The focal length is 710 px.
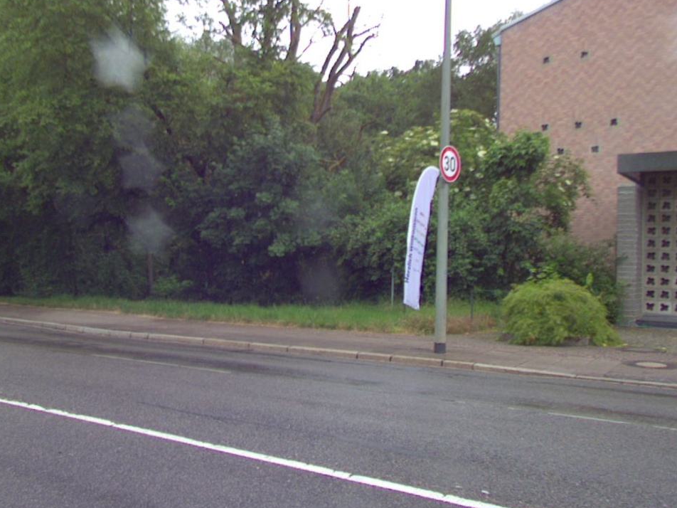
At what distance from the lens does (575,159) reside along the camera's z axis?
23332 mm

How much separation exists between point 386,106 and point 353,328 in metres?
46.9

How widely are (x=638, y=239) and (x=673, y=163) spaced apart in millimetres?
1809

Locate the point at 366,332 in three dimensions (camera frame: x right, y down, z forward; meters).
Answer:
(0.55, 1.66, 15.73)

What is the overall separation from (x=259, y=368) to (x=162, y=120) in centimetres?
1411

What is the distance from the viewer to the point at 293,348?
1332 cm

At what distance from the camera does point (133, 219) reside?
2276 cm

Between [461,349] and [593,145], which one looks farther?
[593,145]

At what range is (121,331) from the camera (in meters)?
15.8

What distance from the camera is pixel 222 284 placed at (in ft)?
75.1

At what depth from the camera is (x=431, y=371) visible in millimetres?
11334

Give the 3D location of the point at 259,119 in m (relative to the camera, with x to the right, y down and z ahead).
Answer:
(-2.42, -3.99, 21.45)

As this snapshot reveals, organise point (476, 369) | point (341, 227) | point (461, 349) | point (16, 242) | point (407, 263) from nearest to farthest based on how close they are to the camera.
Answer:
point (476, 369) → point (461, 349) → point (407, 263) → point (341, 227) → point (16, 242)

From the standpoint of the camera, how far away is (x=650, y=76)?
2246 centimetres

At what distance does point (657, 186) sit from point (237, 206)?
10650mm

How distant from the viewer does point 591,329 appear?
13.8m

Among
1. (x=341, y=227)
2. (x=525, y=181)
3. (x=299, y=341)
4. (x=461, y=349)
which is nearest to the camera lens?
(x=461, y=349)

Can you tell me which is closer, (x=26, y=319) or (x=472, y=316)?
(x=472, y=316)

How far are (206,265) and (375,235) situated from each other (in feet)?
23.0

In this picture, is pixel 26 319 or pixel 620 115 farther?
pixel 620 115

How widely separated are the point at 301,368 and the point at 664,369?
17.0 ft

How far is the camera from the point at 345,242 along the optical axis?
1971cm

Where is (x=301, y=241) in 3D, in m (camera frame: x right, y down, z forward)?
(-1.07, -0.34, 20.06)
